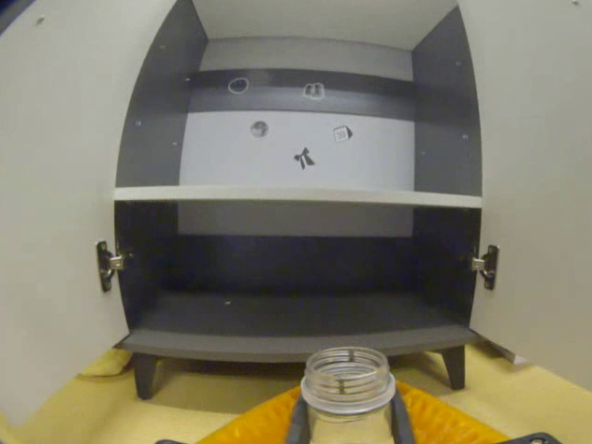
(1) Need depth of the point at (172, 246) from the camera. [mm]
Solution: The camera is 546 millimetres from the point at (172, 246).
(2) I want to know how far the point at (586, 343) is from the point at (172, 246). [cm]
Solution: The distance is about 63.5 centimetres.
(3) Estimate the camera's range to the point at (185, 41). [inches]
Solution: About 18.4 inches from the camera.
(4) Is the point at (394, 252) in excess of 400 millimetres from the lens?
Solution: yes
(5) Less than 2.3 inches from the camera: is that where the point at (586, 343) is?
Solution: no
